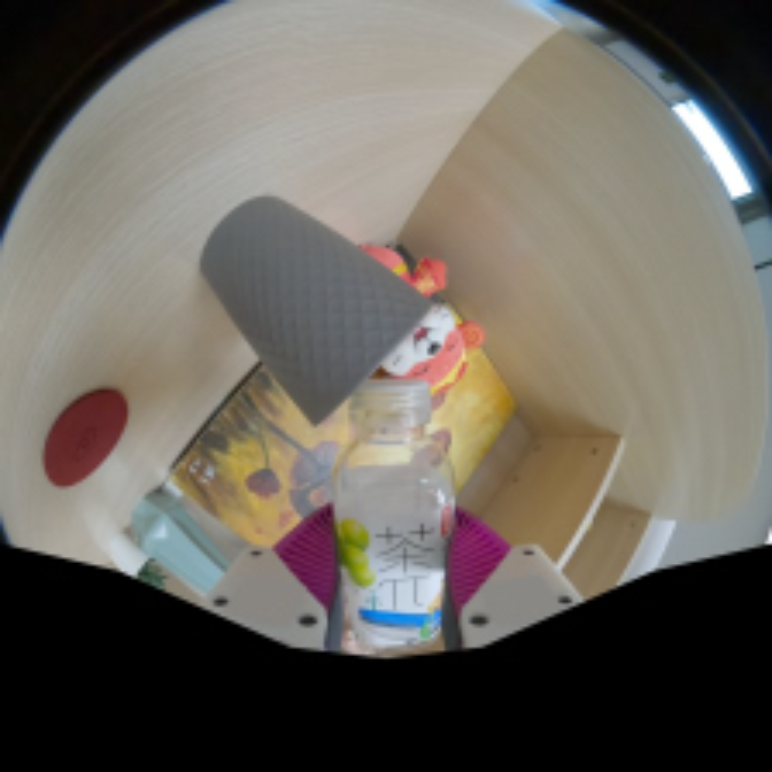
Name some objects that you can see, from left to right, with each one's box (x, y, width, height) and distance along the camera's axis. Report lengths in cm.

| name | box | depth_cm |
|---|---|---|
| yellow painting | [172, 348, 342, 200] | 37.4 |
| red plush toy | [362, 245, 124, 151] | 36.4 |
| wooden shelf | [479, 438, 145, 131] | 45.4 |
| wooden shelf | [565, 503, 86, 97] | 49.3 |

